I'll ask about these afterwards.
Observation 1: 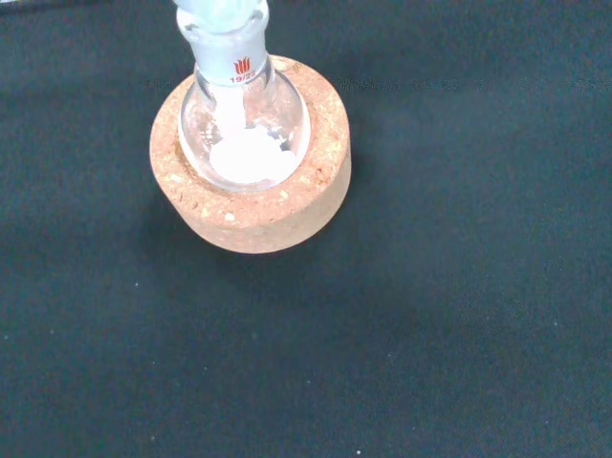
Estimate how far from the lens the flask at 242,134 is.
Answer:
Roughly 20.7 cm
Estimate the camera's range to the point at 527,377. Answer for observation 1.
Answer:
Roughly 21.0 cm
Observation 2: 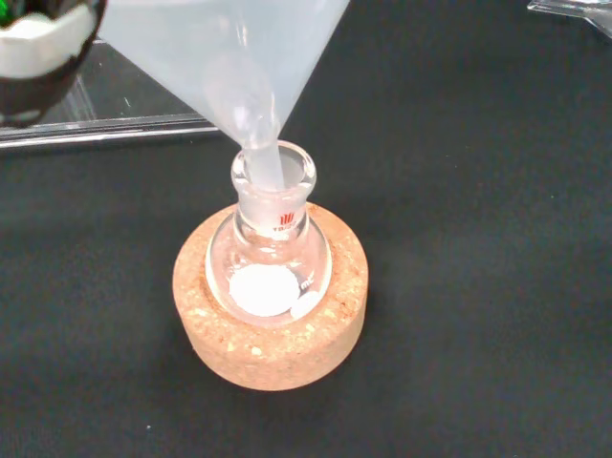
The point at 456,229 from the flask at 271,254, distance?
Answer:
Roughly 11.2 cm
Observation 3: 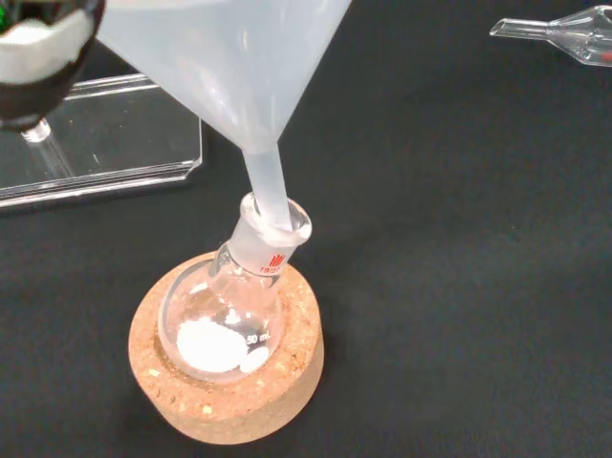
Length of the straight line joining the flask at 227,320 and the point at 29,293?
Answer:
Roughly 13.1 cm
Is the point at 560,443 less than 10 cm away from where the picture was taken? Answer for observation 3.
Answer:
No
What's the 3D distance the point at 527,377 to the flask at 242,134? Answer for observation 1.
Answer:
Roughly 13.3 cm
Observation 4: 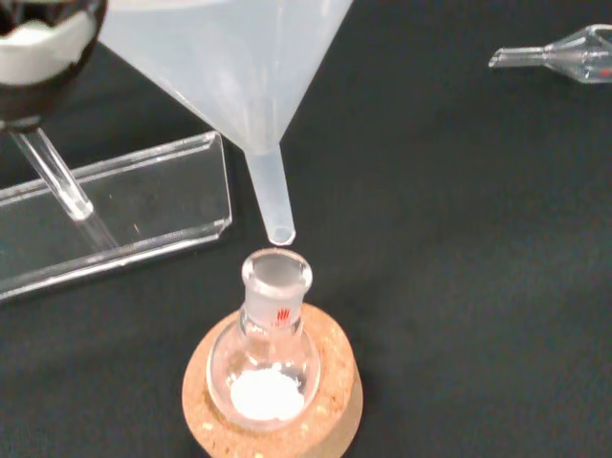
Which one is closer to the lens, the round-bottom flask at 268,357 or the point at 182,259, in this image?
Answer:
The round-bottom flask at 268,357
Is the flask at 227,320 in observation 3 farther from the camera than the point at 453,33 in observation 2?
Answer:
No
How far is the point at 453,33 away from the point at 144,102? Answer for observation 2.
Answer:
Roughly 20.1 cm
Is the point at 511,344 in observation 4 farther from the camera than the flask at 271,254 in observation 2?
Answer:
Yes
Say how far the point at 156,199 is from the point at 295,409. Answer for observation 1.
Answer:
Roughly 10.7 cm
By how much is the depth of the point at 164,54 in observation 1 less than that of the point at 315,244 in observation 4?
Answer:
5.8 cm
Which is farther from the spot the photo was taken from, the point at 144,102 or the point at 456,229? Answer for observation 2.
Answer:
The point at 144,102
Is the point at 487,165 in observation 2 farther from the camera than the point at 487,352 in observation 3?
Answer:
Yes
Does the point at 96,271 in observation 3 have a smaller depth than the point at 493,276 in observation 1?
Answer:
No
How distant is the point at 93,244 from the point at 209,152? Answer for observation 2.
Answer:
Roughly 7.8 cm
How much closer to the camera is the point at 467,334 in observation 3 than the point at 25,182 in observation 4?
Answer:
17.6 cm
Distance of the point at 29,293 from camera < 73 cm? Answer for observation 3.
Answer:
Yes
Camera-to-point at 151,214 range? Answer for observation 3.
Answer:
Roughly 32.1 cm
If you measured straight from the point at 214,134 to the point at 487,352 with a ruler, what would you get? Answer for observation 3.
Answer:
Roughly 20.4 cm
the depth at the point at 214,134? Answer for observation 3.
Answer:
Roughly 35.9 cm
